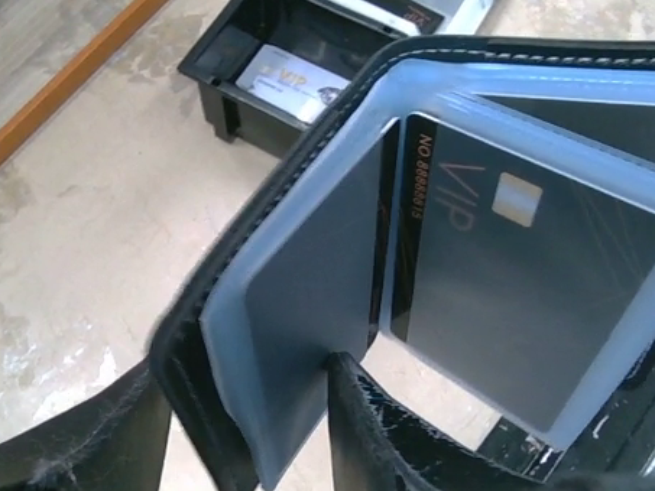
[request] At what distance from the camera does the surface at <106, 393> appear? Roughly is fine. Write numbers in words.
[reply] Eleven centimetres
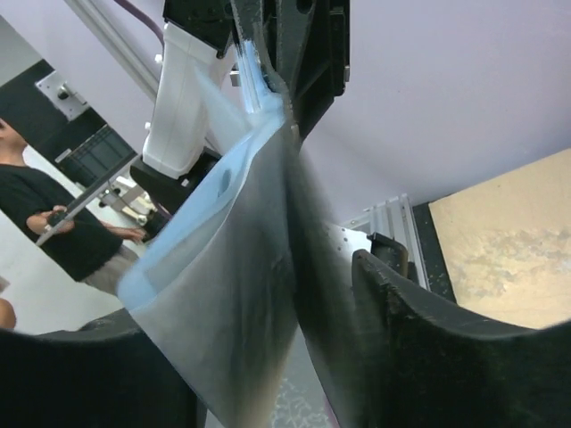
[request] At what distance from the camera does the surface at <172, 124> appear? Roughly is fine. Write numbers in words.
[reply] Thirty-seven centimetres
